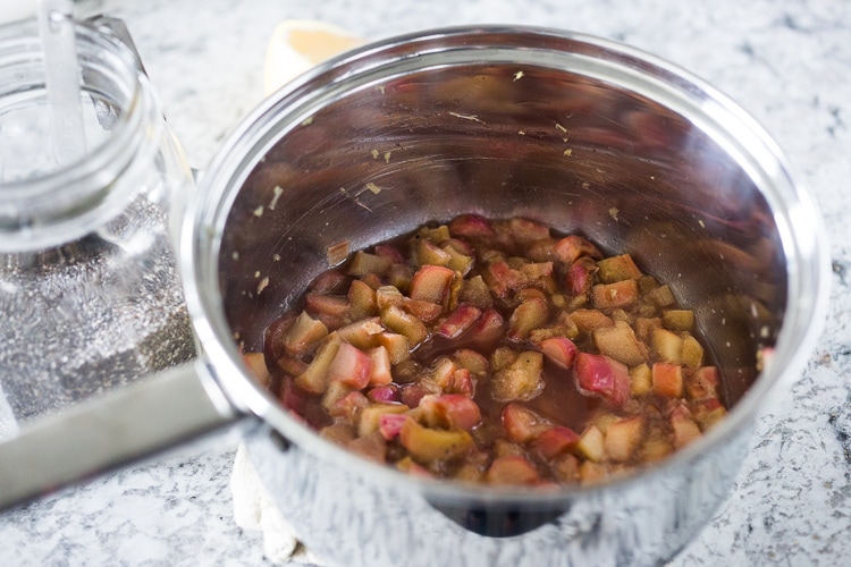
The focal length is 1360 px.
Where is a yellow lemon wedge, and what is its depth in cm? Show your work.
Pixel: (301, 49)
Edges: (263, 69), (344, 30)
Size in the image = √((344 − 263)² + (69 − 30)²) = 90 px
Real size ≈ 3.4 cm
Depth = focal length × real size / size in the image = 1360 × 3.4 / 90 = 51.4 cm
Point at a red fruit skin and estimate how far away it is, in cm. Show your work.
Pixel: (601, 378)
Edges: (575, 360), (629, 395)
Size in the image = √((629 − 575)² + (395 − 360)²) = 64 px
Real size ≈ 2.1 cm
Depth = focal length × real size / size in the image = 1360 × 2.1 / 64 = 44.6 cm
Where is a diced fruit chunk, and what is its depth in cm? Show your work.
Pixel: (434, 442)
Edges: (399, 438), (472, 446)
Size in the image = √((472 − 399)² + (446 − 438)²) = 73 px
Real size ≈ 2.2 cm
Depth = focal length × real size / size in the image = 1360 × 2.2 / 73 = 41.0 cm
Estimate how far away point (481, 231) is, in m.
0.505
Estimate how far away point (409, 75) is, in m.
0.447
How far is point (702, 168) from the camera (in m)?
0.443
